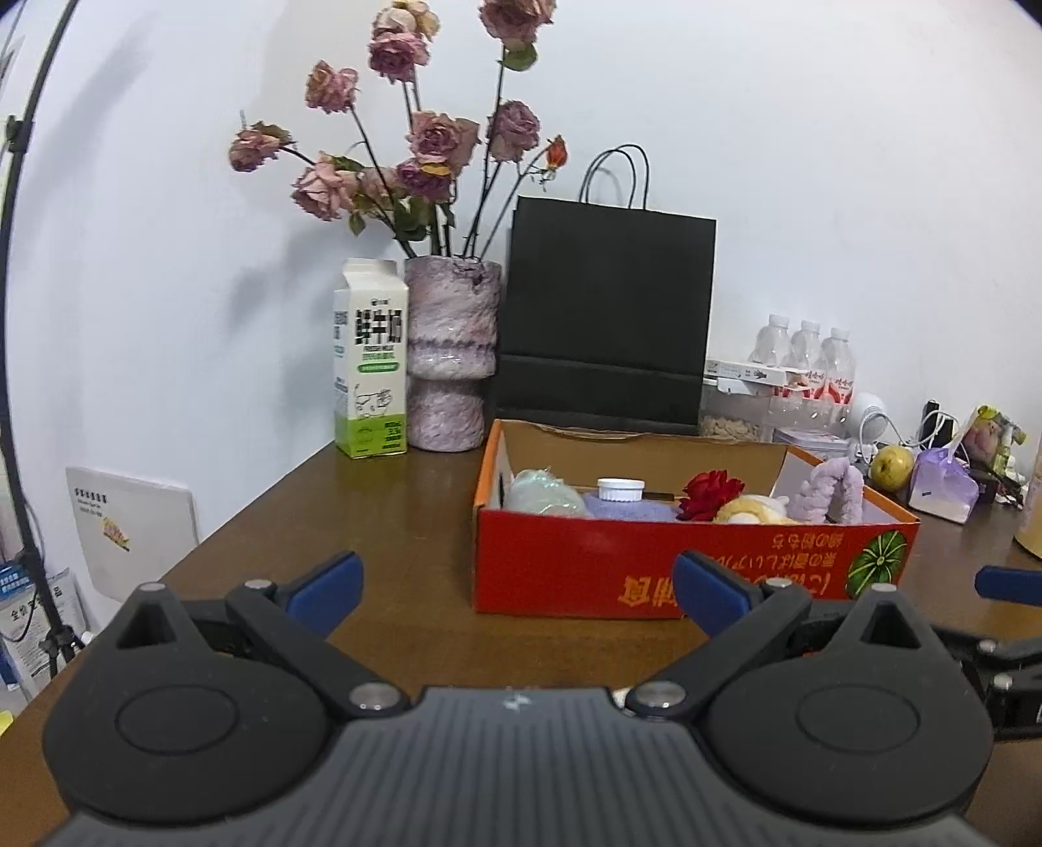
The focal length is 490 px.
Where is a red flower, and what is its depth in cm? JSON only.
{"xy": [712, 490], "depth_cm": 36.2}
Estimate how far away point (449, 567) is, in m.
0.34
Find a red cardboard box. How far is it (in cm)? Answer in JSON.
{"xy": [576, 565], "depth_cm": 27.0}
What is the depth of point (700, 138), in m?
0.61
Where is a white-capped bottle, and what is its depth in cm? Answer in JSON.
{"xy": [773, 345], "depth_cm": 66.2}
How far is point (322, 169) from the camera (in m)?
0.42
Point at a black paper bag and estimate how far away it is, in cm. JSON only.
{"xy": [606, 326], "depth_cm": 57.5}
